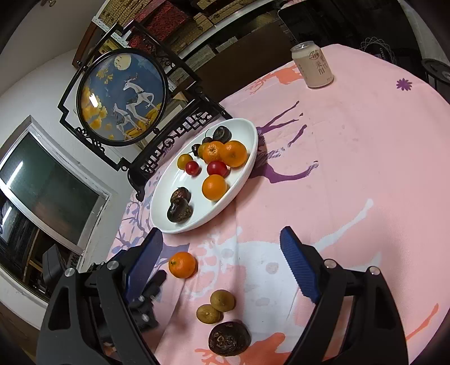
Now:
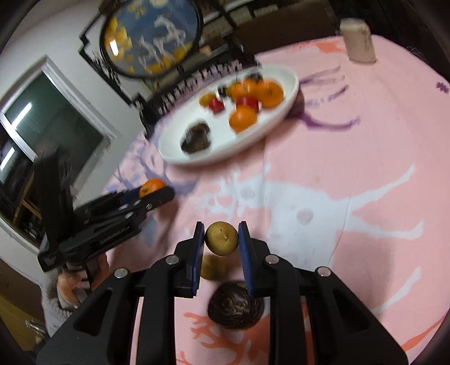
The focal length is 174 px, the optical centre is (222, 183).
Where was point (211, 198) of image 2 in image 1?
[200, 259]
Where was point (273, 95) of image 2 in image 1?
[236, 156]
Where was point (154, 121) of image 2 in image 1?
[143, 182]
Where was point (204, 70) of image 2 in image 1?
[178, 129]
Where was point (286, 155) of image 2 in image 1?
[253, 215]
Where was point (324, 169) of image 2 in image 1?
[285, 223]
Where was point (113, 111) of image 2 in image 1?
[103, 169]
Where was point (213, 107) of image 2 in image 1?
[190, 170]
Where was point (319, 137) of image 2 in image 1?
[280, 192]
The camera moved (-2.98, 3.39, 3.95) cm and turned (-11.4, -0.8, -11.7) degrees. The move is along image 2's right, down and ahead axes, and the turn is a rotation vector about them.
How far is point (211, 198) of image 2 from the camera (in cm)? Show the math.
Same point in image 1: (200, 259)
Lens distortion: too large to triangulate
Depth by eye ≈ 19.4 cm
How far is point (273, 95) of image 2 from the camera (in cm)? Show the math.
Same point in image 1: (236, 156)
Lens distortion: too large to triangulate
Depth by eye ≈ 19.8 cm
